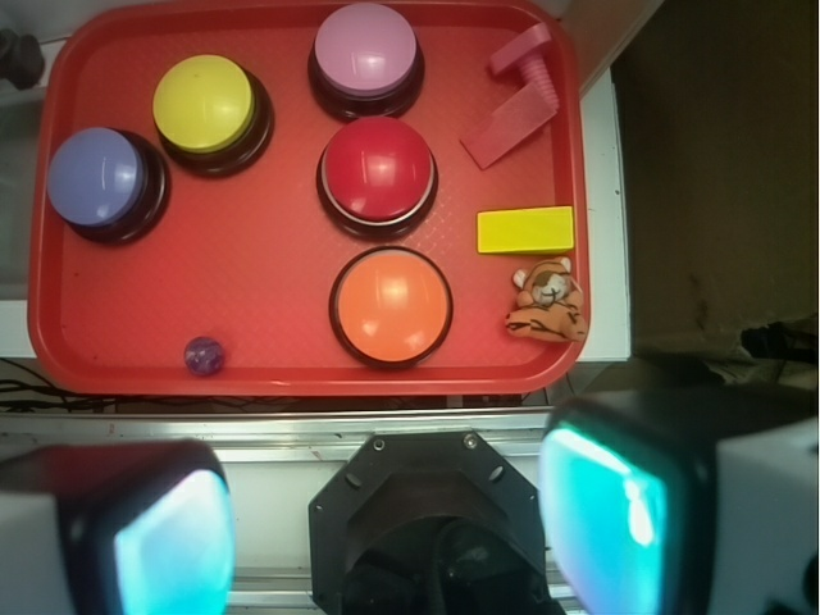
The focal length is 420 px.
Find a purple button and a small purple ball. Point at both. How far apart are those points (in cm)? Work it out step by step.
Purple button: pixel (96, 178), depth ≈ 27.4 cm
Small purple ball: pixel (205, 355), depth ≈ 28.1 cm
Offset across the image ≈ 14.2 cm
Depth offset = 28.1 - 27.4 = 0.7 cm
Straight-line distance = sqrt(offset across the image^2 + depth offset^2) = sqrt(14.2^2 + 0.7^2) = 14.2 cm
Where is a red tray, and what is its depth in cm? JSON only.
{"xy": [256, 270], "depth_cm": 30.4}
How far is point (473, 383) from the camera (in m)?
0.29
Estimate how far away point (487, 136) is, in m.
0.31
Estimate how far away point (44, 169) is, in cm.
29.2
